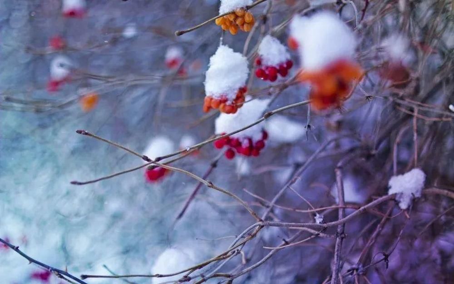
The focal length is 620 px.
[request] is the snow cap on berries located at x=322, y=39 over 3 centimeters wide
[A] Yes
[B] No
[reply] [A]
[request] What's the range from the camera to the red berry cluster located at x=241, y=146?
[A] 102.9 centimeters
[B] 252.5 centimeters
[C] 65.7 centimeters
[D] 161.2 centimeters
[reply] [C]
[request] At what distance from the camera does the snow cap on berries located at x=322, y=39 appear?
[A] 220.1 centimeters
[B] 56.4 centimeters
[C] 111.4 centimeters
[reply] [B]
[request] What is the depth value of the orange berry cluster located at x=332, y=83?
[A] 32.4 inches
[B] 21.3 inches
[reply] [B]
